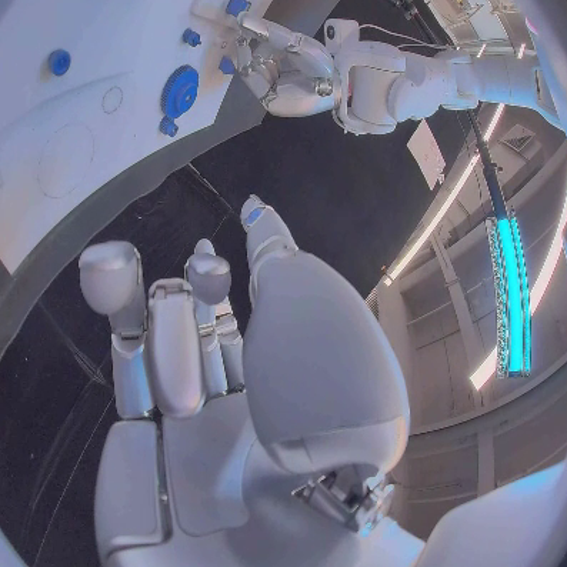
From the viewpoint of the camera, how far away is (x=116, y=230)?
20.43 inches

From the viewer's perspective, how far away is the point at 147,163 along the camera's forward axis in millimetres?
220

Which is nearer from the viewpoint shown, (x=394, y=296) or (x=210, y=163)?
(x=210, y=163)

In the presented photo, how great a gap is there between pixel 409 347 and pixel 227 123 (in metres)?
2.687

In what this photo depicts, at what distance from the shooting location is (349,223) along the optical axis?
3.322 feet

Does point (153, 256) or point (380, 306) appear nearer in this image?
point (153, 256)

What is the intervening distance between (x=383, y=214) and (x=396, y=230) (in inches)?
4.84

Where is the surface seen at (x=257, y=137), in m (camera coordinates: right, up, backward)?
(-0.118, 0.583, -0.848)

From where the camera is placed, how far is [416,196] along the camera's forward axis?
966 millimetres

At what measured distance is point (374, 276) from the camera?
1.123 meters

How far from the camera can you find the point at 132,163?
18.3 cm

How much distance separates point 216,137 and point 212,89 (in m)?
0.170

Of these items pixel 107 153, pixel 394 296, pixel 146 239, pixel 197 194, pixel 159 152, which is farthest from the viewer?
pixel 394 296

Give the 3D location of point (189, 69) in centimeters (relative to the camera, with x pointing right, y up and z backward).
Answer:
(-10.7, 20.7, -15.5)

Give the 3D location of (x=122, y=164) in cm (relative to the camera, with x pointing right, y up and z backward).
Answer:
(-19.7, 11.8, -16.6)

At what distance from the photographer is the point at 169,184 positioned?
70.1 centimetres

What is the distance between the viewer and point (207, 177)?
2.912ft

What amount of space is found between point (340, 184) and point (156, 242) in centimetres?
90.4

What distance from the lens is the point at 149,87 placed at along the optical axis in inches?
5.12

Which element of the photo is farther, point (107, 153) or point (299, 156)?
point (299, 156)

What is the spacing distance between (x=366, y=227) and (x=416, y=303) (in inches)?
84.00

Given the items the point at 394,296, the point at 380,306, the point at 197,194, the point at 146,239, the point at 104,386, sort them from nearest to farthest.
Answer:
the point at 104,386 < the point at 146,239 < the point at 197,194 < the point at 380,306 < the point at 394,296

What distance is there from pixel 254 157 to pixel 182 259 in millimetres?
538
